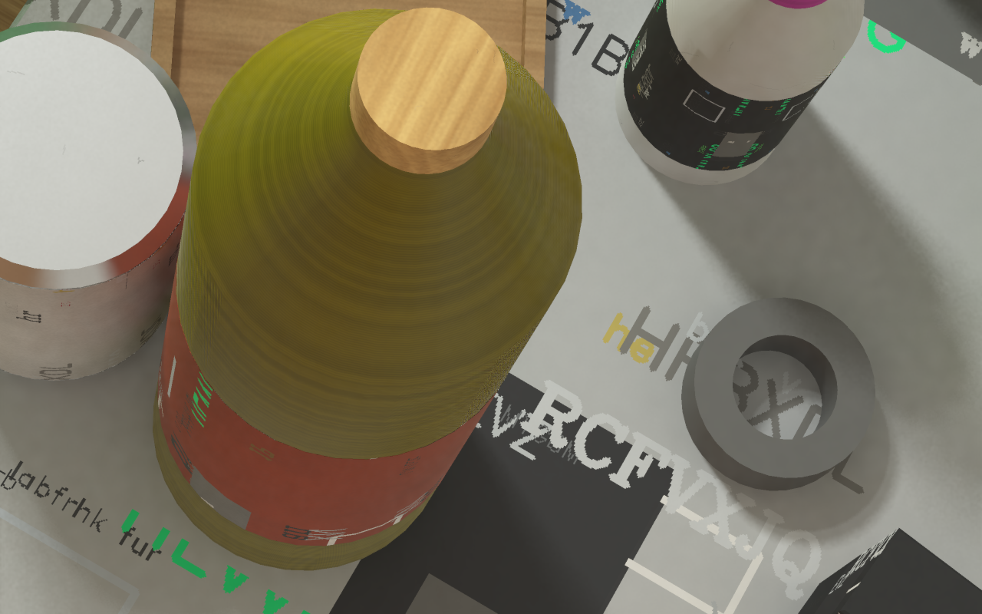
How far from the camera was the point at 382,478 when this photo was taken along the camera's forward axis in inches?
30.56

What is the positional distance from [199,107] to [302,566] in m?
0.144

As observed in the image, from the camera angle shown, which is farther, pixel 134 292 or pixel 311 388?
pixel 134 292

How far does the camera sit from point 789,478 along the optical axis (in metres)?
0.907

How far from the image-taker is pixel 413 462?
0.769m

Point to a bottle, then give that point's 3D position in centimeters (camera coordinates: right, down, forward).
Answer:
[355,278], at (-2.9, -0.6, 65.1)

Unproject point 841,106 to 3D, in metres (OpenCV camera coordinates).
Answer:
(0.109, -0.063, 0.959)

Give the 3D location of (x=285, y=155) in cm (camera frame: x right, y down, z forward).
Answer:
(-4.3, -3.2, 64.9)

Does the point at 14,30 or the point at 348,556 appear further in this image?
the point at 348,556

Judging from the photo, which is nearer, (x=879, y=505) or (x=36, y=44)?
(x=36, y=44)

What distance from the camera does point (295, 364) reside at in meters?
0.677

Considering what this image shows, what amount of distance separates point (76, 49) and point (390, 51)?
8.72 inches

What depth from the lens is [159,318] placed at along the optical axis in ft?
2.937

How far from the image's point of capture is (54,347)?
2.815 ft

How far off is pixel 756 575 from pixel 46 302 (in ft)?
0.777

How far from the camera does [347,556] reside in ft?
2.907

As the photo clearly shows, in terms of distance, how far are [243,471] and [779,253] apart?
0.221 metres

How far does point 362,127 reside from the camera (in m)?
0.616
